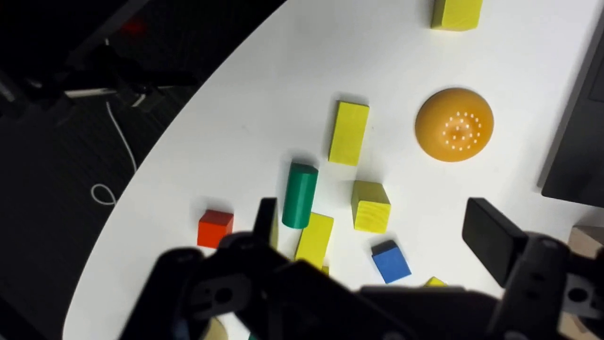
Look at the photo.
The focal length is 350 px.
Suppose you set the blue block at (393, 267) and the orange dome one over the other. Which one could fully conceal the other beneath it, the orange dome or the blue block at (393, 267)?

the orange dome

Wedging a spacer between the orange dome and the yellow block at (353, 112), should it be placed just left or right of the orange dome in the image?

left

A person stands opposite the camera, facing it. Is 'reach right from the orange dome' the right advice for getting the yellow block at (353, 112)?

yes

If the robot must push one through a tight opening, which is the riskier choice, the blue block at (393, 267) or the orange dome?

the orange dome

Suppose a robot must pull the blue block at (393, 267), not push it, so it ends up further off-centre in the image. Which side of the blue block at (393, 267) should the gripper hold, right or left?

right

